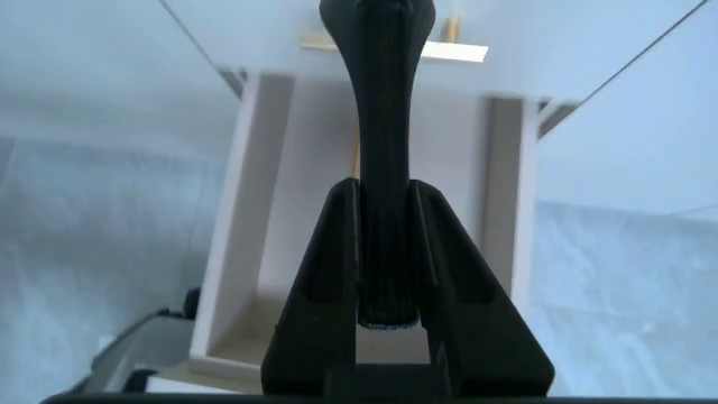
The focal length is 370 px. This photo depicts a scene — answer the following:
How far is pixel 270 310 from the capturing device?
518mm

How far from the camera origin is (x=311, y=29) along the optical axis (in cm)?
29.7

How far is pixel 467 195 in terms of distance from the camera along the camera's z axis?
1.773ft

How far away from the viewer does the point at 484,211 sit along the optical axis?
531mm

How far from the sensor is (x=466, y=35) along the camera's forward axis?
0.881 feet
